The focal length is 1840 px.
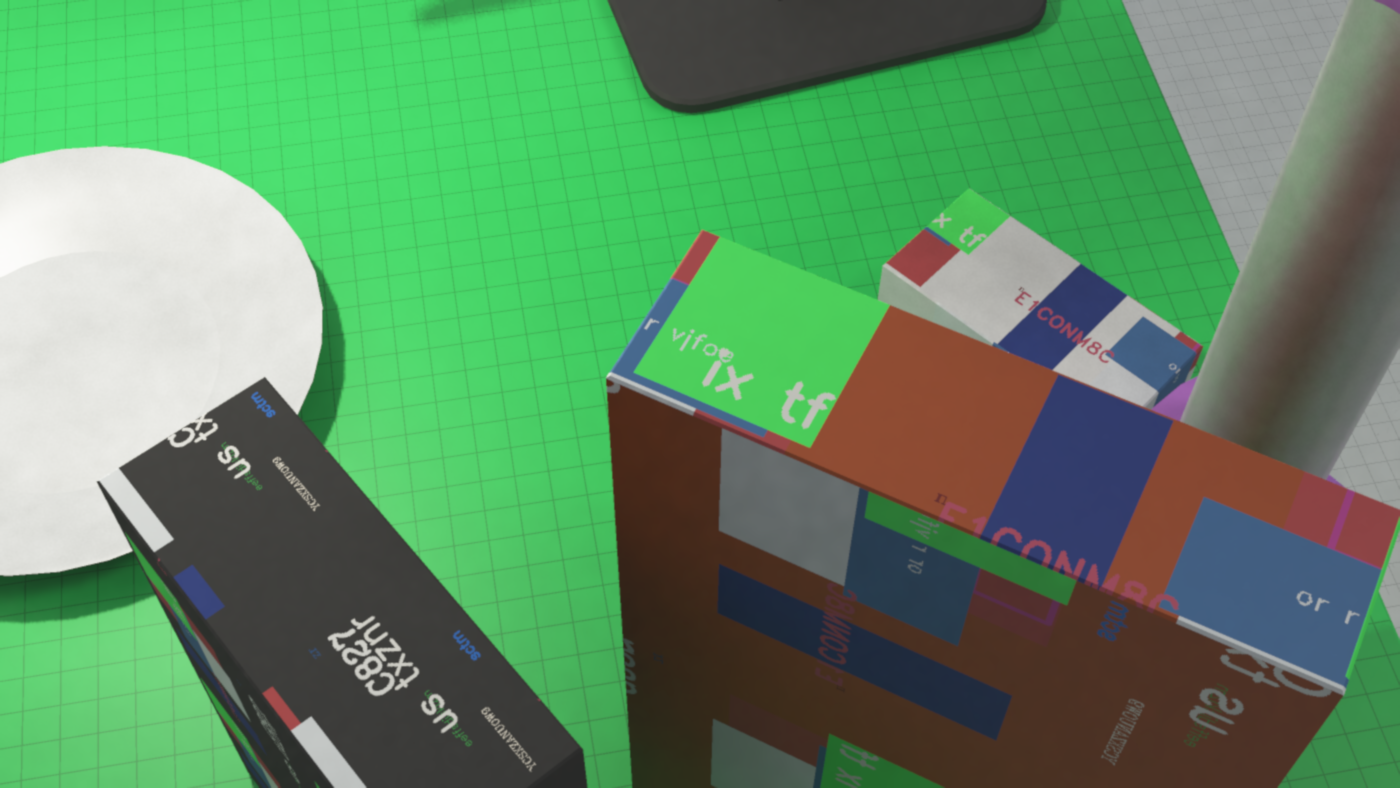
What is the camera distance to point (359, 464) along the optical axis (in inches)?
31.82

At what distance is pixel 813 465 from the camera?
46.0 cm

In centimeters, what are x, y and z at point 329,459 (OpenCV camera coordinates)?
(-11.0, 1.9, 54.5)

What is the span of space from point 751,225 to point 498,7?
0.642ft

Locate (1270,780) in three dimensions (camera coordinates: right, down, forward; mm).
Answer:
(147, 100, 474)

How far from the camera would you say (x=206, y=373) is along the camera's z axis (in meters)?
0.83

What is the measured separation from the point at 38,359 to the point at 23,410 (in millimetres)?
28

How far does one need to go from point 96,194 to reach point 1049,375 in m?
0.56

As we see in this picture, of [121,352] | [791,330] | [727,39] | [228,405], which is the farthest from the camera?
[727,39]

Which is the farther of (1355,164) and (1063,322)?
(1063,322)

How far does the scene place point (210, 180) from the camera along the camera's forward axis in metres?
0.87

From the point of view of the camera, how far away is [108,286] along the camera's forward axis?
0.86 m

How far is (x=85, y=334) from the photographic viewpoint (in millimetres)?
841

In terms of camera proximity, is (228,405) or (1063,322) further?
(1063,322)

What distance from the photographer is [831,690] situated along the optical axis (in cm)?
55.7

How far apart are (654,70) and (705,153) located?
54 mm

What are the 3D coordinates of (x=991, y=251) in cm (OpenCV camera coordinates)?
(12.6, -6.2, 79.3)

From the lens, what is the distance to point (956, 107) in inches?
36.50

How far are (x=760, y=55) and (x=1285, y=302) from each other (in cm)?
44.0

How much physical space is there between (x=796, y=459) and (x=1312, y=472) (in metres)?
0.23

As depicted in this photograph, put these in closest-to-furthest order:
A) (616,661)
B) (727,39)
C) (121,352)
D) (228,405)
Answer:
(228,405)
(616,661)
(121,352)
(727,39)

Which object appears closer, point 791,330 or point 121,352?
point 791,330

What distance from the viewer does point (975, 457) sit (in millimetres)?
461
